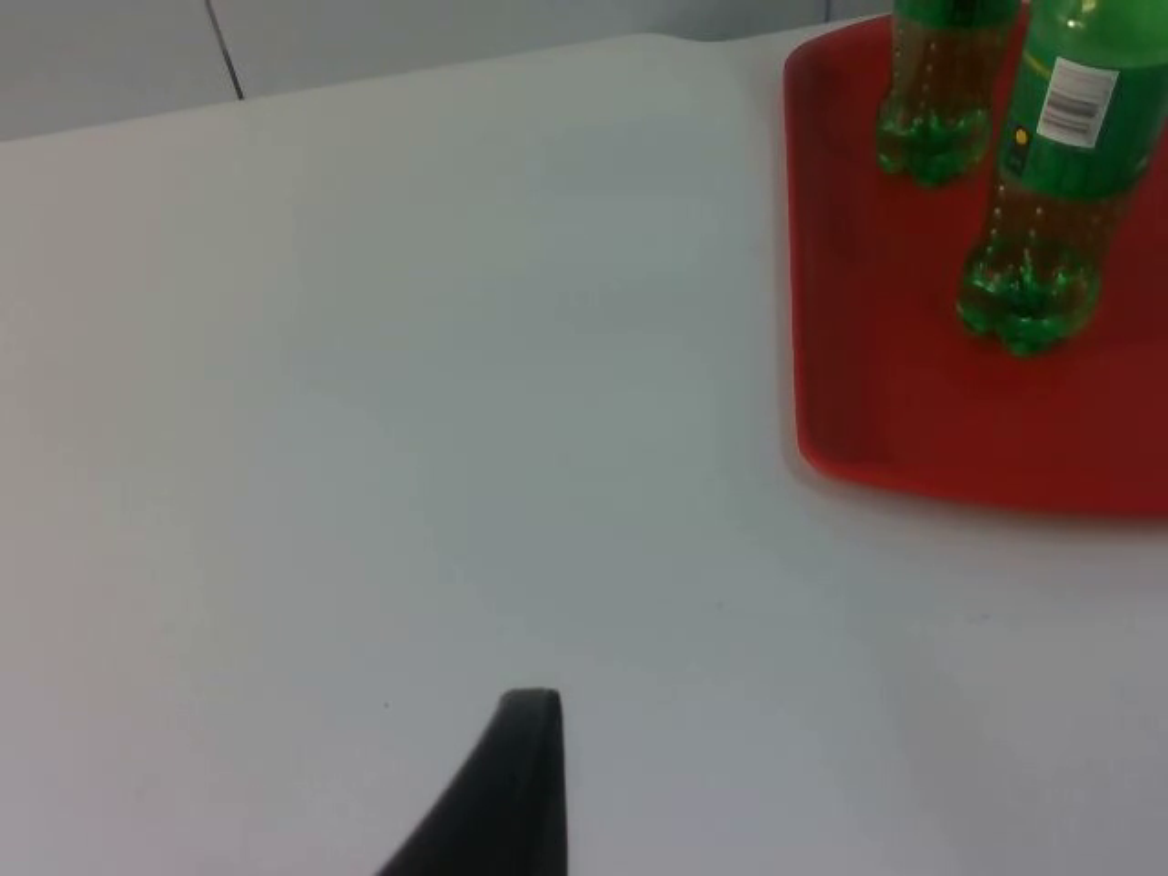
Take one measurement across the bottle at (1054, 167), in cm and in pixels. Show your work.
Real size ≈ 5.4 cm
Endpoints: (999, 153), (1131, 188)
Size in pixels = √((1131 - 999)² + (188 - 153)²) = 137 px
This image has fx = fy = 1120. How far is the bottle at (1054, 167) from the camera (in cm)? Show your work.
Distance from the camera = focal length × real size / size in pixels = 1120 × 5.4 / 137 = 44.1 cm
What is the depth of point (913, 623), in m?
0.450
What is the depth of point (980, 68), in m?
0.568
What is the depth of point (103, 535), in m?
0.501
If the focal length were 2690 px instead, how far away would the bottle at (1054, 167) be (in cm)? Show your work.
Distance from the camera = focal length × real size / size in pixels = 2690 × 5.4 / 137 = 106.0 cm
